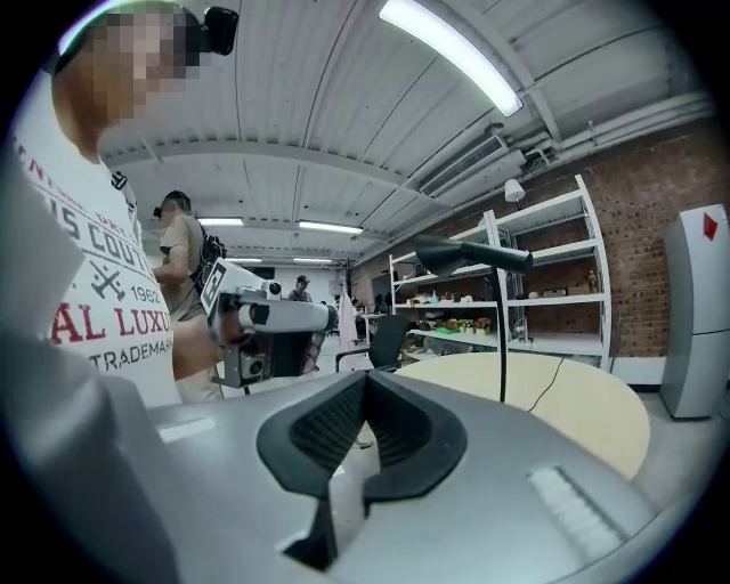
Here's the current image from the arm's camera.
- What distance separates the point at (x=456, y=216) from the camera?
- ~100.5 in
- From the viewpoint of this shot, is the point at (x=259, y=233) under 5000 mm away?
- yes
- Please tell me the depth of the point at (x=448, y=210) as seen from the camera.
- ~101.2 in
